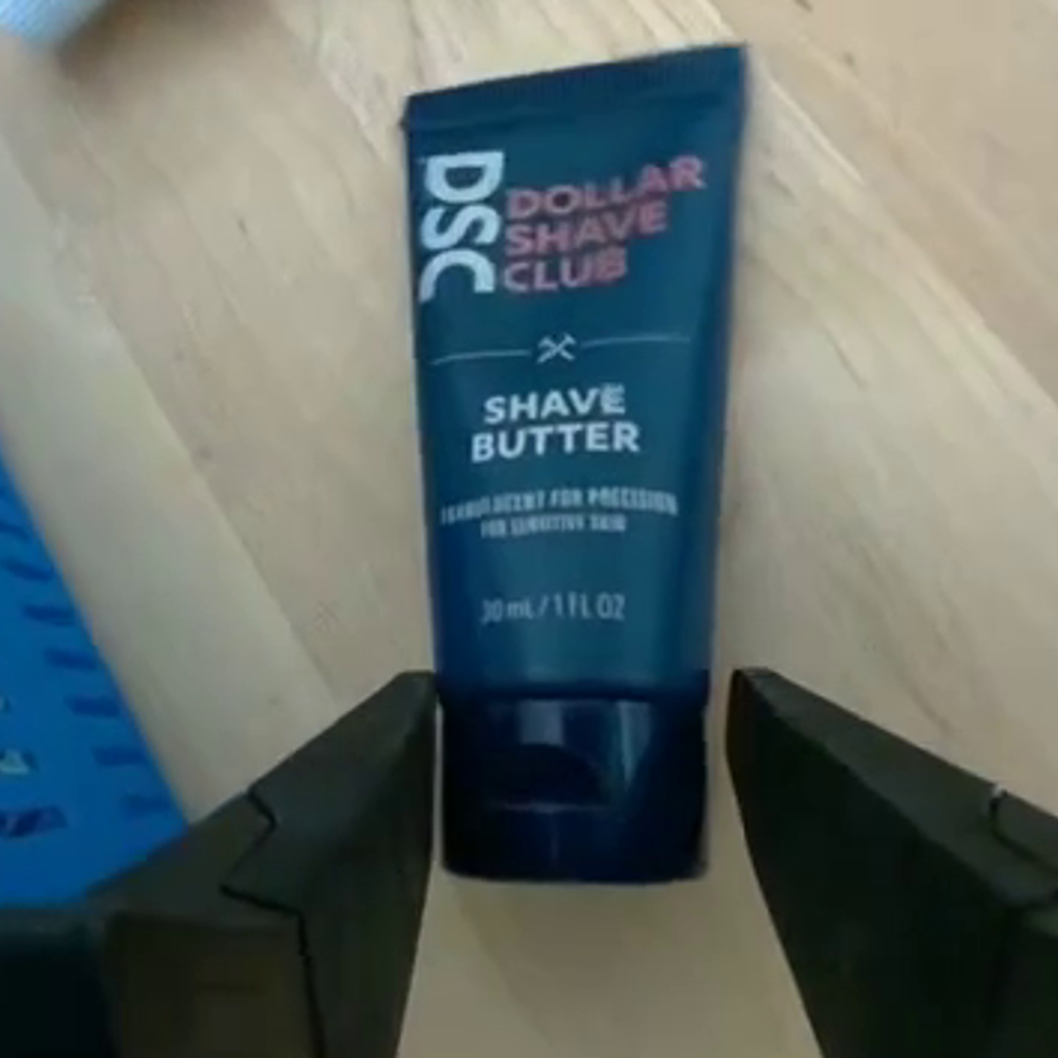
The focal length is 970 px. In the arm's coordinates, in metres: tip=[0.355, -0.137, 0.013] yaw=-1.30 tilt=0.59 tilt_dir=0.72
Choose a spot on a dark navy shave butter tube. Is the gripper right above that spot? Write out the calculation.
Dark navy shave butter tube: pixel (572, 162)
Spot straight below the gripper: (579, 706)
Gap right in the picture ≈ 0.001 m
Gap up in the picture ≈ 0.064 m
Picture right, in the arm's axes = (cos(yaw), sin(yaw)) = (cos(-1.30), sin(-1.30)) = (0.267, -0.964)
Picture up, in the arm's axes = (-sin(yaw), cos(yaw)) = (0.964, 0.267)
Move = gap right × picture right + gap up × picture up = 0.001 × (0.267, -0.964) + 0.064 × (0.964, 0.267) = (0.062, 0.016) m
Goal = tip + move = (0.355, -0.137) + (0.062, 0.016) = (0.417, -0.121) m
Distance to move = √(0.062² + 0.016²) = 0.064 m
Lined up (within 0.02 m)? 0.064 ≥ 0.02, so no
